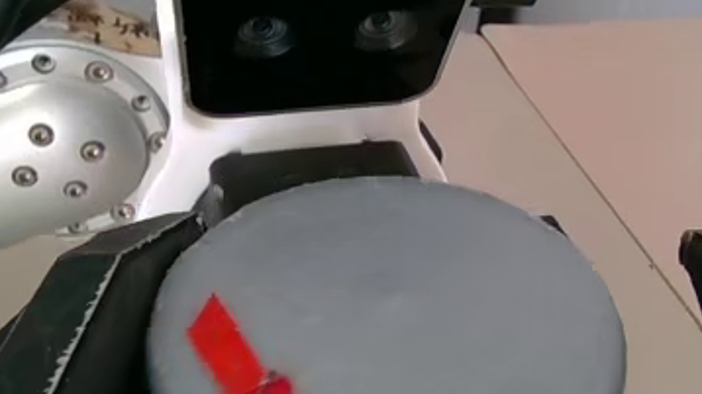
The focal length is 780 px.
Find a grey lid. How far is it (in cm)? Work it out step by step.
Position in the image: (444, 332)
Edge pixels: (150, 347), (621, 387)
Span in pixels = √((621 - 150)² + (387 - 347)²) = 473 px
Actual span ≈ 4.5 cm
Depth = focal length × actual span / span in pixels = 780 × 4.5 / 473 = 7.4 cm
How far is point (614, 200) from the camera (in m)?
0.494
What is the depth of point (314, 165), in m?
0.132
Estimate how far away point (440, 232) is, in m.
0.091
